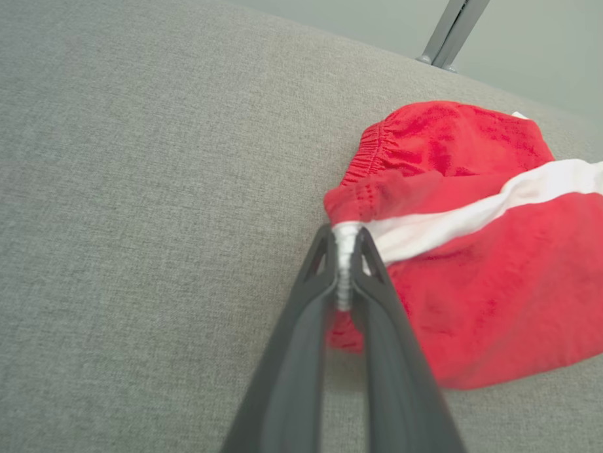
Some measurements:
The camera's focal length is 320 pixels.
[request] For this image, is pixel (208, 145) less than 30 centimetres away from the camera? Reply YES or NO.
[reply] YES
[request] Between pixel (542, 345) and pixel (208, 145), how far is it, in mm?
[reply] That's roughly 227 millimetres.
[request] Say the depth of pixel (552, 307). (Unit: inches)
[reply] The camera is 6.3 inches from pixel (552, 307).
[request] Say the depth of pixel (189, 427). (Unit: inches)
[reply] Maybe 5.5 inches.
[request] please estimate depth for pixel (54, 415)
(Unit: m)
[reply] About 0.135 metres.
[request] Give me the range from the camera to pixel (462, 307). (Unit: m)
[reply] Looks like 0.145 metres.
